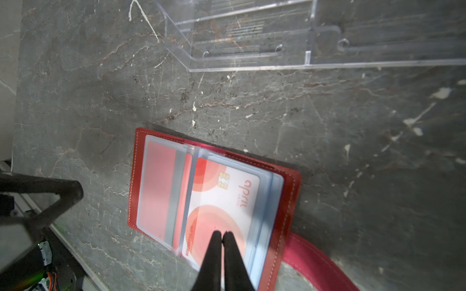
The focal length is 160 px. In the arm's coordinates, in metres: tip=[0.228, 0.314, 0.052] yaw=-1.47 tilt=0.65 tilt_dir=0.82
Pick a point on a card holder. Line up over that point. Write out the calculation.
Card holder: pixel (199, 188)
Spot straight below the gripper: (239, 218)
Gap right in the image ≈ -0.034 m
Gap up in the image ≈ 0.018 m
Image right, in the arm's axes = (cos(yaw), sin(yaw)) = (cos(-1.47), sin(-1.47)) = (0.101, -0.995)
Image up, in the arm's axes = (-sin(yaw), cos(yaw)) = (0.995, 0.101)
Move = gap right * image right + gap up * image up = -0.034 * (0.101, -0.995) + 0.018 * (0.995, 0.101) = (0.014, 0.036) m
Goal = tip + move = (0.228, 0.314) + (0.014, 0.036) = (0.242, 0.350) m
Length of the move = sqrt(0.014^2 + 0.036^2) = 0.039 m
Already lined up (within 0.02 m)? 0.039 >= 0.02, so no
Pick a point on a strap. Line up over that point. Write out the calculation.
Strap: pixel (303, 256)
Spot straight below the gripper: (239, 218)
Gap right in the image ≈ 0.043 m
Gap up in the image ≈ -0.016 m
Image right, in the arm's axes = (cos(yaw), sin(yaw)) = (cos(-1.47), sin(-1.47)) = (0.101, -0.995)
Image up, in the arm's axes = (-sin(yaw), cos(yaw)) = (0.995, 0.101)
Move = gap right * image right + gap up * image up = 0.043 * (0.101, -0.995) + (-0.016) * (0.995, 0.101) = (-0.012, -0.044) m
Goal = tip + move = (0.228, 0.314) + (-0.012, -0.044) = (0.216, 0.270) m
Length of the move = sqrt((-0.012)^2 + (-0.044)^2) = 0.046 m
Already lined up (within 0.02 m)? 0.046 >= 0.02, so no
